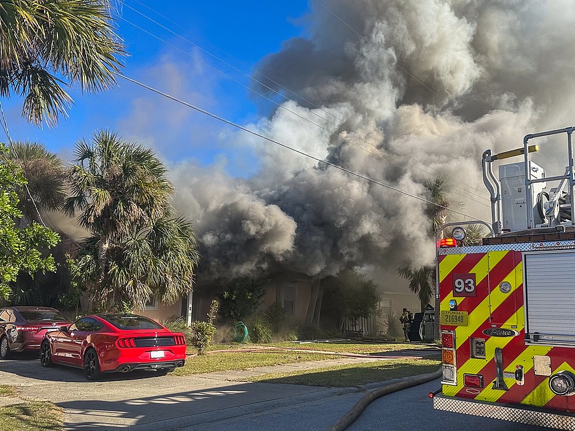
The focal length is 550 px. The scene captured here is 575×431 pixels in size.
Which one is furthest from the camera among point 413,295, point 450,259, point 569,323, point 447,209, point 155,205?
point 413,295

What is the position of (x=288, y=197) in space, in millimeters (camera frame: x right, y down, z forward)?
(32, -708, 21510)

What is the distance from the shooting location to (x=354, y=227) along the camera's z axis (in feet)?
67.4

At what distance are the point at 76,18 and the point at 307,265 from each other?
13950 millimetres

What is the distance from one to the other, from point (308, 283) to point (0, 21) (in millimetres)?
17661

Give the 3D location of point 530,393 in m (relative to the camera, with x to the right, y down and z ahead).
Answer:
(1.97, 1.44, 4.37)

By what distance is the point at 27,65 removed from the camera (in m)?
8.60

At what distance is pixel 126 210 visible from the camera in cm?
1343

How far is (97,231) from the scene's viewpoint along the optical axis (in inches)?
530

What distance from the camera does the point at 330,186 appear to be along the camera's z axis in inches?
819

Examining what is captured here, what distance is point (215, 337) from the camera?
1828 centimetres

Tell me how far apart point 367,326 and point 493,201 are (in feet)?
66.6

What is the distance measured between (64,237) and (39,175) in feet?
6.84

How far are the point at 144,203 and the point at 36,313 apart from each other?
3511mm

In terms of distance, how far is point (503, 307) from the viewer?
15.1 feet

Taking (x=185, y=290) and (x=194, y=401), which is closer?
(x=194, y=401)

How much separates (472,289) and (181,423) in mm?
3440

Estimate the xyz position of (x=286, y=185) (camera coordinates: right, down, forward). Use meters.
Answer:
(-0.02, -1.22, 22.23)

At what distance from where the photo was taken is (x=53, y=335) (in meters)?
10.5

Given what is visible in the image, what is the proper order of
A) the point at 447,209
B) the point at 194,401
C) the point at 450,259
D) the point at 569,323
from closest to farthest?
the point at 569,323
the point at 450,259
the point at 194,401
the point at 447,209

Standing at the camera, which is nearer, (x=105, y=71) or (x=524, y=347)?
(x=524, y=347)

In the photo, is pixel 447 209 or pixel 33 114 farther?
pixel 447 209

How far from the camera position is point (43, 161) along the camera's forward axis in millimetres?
18098
